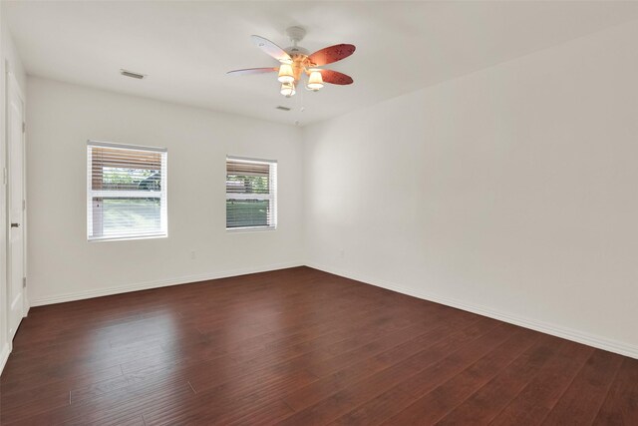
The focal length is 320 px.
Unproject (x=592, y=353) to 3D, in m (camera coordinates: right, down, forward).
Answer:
(2.20, 1.13, 2.57)

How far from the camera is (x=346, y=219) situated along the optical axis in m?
5.12

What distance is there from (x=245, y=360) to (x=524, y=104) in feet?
11.1

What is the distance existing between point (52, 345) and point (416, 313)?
3.37m

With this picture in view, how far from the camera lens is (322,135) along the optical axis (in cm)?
554

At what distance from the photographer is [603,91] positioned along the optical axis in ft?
8.66

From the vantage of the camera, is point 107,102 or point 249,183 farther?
point 249,183

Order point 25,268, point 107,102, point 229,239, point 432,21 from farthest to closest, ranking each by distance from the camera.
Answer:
1. point 229,239
2. point 107,102
3. point 25,268
4. point 432,21

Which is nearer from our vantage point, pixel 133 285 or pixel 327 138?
pixel 133 285

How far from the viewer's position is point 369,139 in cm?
469

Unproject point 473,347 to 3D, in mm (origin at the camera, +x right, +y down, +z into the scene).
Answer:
(1288, 1126, 2678)

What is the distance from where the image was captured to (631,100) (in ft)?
8.22

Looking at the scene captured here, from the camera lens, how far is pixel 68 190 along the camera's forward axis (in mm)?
3793

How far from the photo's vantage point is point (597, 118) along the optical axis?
2.67 meters

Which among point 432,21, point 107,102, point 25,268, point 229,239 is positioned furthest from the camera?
point 229,239

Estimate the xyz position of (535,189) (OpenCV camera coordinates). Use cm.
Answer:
(205, -23, 302)

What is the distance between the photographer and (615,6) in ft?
7.51

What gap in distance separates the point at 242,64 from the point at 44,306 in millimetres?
3472

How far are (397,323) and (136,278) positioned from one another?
341 cm

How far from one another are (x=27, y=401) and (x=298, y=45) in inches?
125

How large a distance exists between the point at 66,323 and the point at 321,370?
262 cm

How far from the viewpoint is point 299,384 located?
2.12 meters

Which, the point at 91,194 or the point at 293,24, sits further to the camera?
the point at 91,194
